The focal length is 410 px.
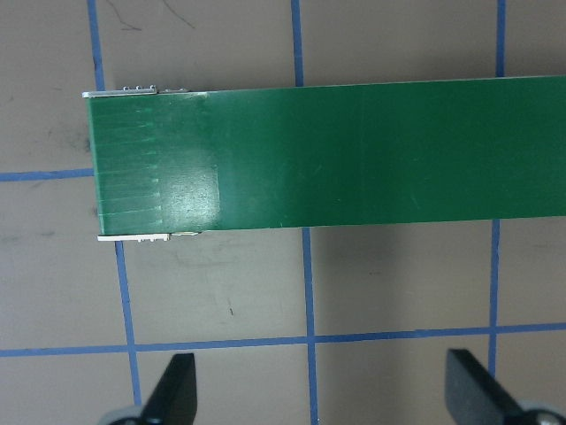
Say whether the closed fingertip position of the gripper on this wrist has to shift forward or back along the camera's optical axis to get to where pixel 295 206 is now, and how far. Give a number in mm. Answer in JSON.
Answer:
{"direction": "forward", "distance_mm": 286}

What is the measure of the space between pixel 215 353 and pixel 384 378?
22.9cm

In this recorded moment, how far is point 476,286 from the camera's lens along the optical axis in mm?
528

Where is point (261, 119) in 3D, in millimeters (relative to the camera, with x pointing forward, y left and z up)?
(435, 27, 98)

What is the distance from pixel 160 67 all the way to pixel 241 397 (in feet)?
1.439

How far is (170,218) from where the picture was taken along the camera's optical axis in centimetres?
44.9

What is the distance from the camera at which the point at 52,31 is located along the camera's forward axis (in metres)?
0.487

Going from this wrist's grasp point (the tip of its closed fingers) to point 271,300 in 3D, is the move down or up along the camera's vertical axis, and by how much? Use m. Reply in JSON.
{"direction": "down", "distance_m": 0.057}

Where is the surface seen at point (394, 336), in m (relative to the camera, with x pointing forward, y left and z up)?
(0.540, -0.142, -0.165)

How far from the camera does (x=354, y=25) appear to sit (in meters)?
0.483

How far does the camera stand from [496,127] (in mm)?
432

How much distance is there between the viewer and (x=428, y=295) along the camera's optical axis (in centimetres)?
53.1

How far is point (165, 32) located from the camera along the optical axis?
486mm

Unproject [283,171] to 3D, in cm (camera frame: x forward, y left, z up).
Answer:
(44.2, 0.4, 4.4)

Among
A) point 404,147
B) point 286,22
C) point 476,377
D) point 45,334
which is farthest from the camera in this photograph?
point 45,334

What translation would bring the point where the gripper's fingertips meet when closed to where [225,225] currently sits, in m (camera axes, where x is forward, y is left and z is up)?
(0.289, 0.079, 0.044)

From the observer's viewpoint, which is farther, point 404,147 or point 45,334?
point 45,334

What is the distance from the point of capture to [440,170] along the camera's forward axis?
1.441 feet

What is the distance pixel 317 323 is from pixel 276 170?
22.0 cm

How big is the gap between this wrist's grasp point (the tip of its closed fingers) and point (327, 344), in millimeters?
401

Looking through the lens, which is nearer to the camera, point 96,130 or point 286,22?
point 96,130

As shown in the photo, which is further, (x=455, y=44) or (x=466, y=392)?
(x=455, y=44)

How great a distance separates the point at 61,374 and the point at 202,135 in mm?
387

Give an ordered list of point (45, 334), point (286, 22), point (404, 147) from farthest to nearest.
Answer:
point (45, 334)
point (286, 22)
point (404, 147)

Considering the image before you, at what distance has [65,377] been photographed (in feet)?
1.813

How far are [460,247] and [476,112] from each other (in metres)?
0.177

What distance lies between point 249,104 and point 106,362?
393 mm
